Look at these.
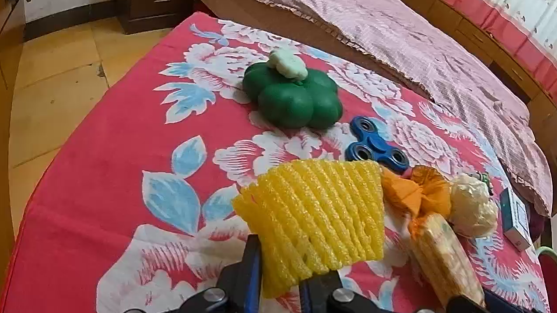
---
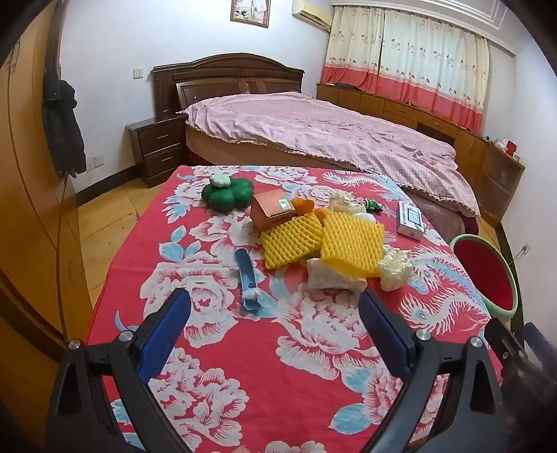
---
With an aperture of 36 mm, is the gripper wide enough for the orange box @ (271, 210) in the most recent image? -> Nope
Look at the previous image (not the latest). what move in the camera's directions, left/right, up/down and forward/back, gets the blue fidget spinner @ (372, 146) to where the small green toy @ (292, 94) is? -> Left: 75 mm, up: 39 mm, back: 23 mm
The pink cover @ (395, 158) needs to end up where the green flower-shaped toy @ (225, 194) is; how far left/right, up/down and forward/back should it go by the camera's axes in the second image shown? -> Left: 588 mm, down: 247 mm, back: 424 mm
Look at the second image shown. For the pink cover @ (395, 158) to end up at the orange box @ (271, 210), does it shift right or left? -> Left
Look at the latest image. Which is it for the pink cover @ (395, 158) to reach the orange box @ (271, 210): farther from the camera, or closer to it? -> Closer
